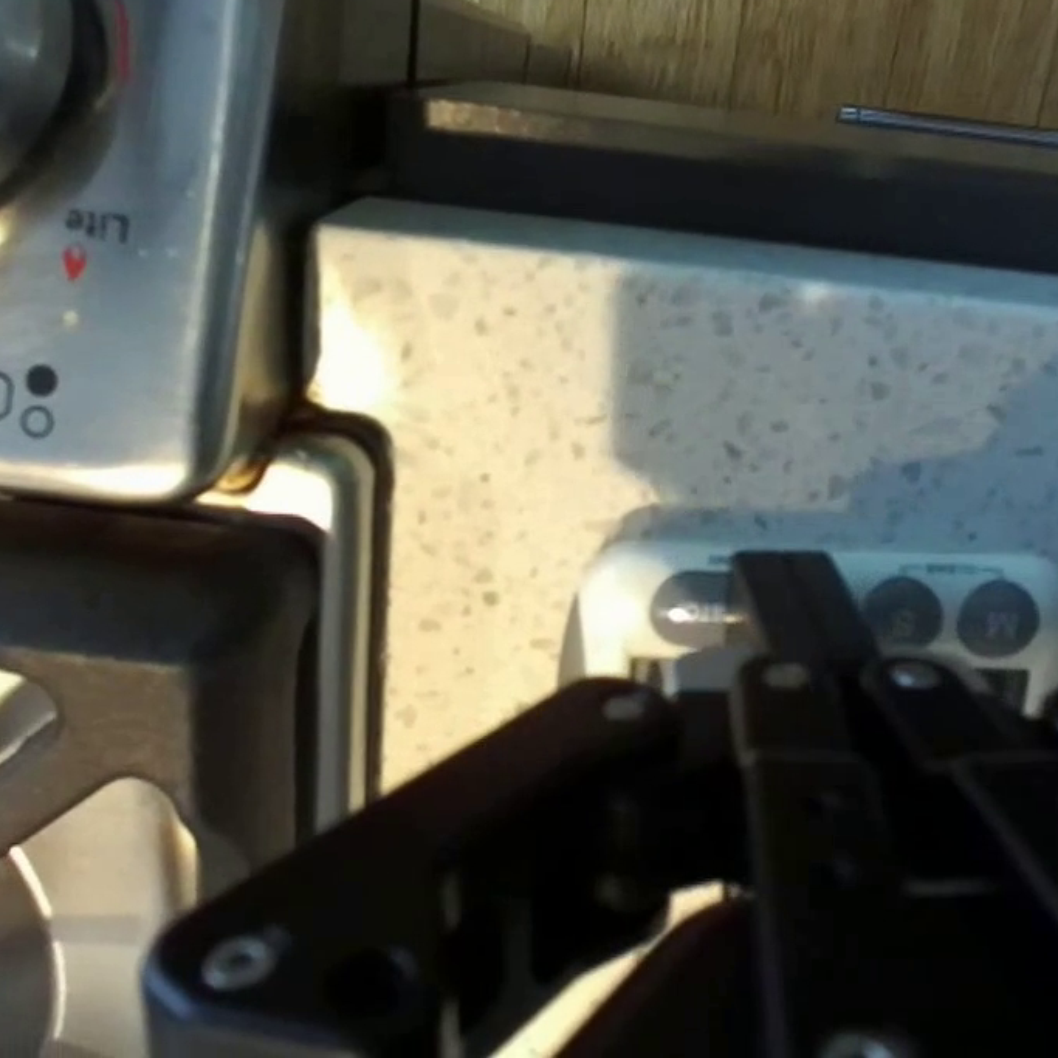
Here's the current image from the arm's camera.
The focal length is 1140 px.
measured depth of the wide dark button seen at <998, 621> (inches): 7
